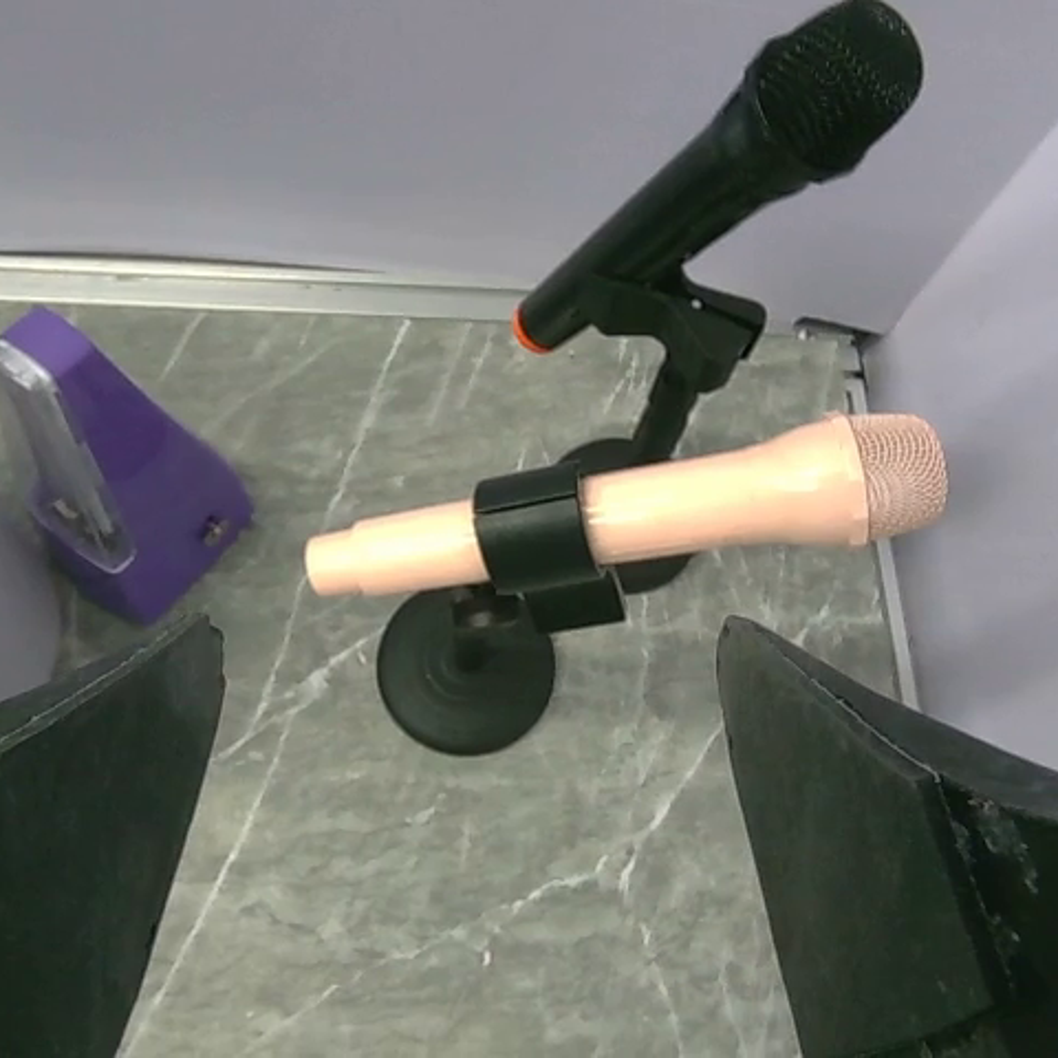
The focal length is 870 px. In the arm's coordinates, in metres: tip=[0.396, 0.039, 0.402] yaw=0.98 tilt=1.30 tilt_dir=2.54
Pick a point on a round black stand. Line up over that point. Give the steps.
Round black stand: pixel (466, 671)
Going straight down, the gripper lands at: (467, 828)
Gap right in the image ≈ -0.003 m
Gap up in the image ≈ 0.089 m
Image right, in the arm's axes = (cos(yaw), sin(yaw)) = (cos(0.98), sin(0.98)) = (0.557, 0.830)
Image up, in the arm's axes = (-sin(yaw), cos(yaw)) = (-0.830, 0.557)
Move = gap right × image right + gap up × image up = -0.003 × (0.557, 0.830) + 0.089 × (-0.830, 0.557) = (-0.076, 0.047) m
Target = tip + move = (0.396, 0.039) + (-0.076, 0.047) = (0.320, 0.086) m
Distance to move = √((-0.076)² + 0.047²) = 0.089 m
Lined up before moving (within 0.02 m)? 0.089 ≥ 0.02, so no
